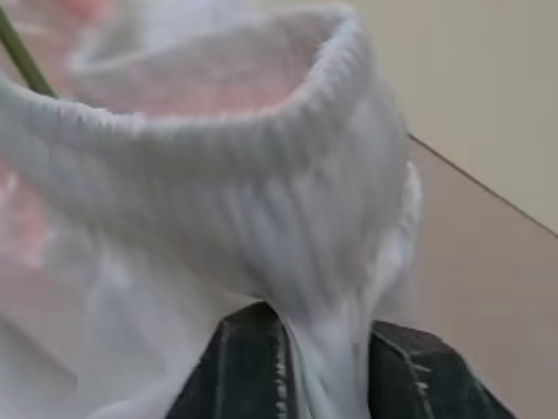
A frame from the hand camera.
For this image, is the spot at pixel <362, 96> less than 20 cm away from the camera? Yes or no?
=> Yes
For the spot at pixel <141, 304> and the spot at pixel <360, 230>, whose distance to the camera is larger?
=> spot at pixel <141, 304>
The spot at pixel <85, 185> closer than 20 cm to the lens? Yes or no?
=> Yes
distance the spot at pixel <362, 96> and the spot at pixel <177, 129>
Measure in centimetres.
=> 2.2
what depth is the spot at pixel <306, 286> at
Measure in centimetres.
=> 8.0
